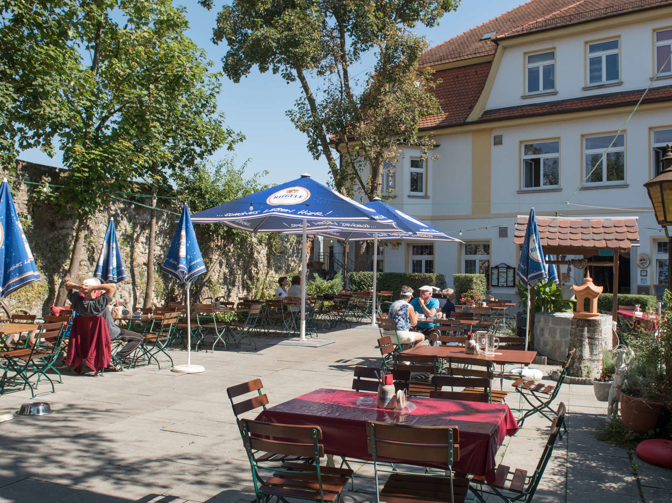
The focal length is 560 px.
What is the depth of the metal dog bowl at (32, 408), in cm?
604.7
